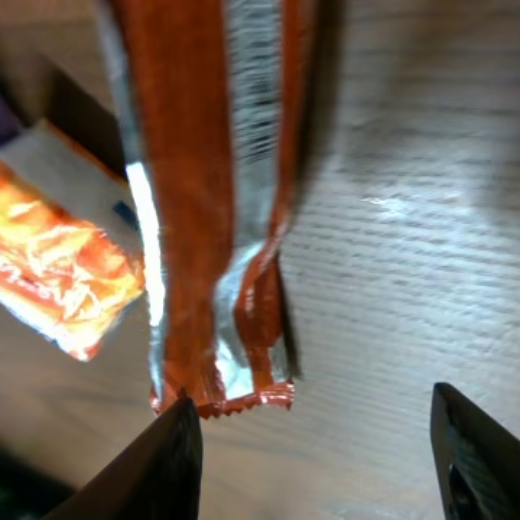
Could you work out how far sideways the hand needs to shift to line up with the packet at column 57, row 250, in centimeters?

My estimate is 7.1 cm left.

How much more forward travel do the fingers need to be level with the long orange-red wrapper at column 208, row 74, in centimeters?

2.1 cm along the approach axis.

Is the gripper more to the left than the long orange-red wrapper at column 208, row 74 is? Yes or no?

No

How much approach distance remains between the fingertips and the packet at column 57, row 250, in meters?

That'd be 0.050 m.

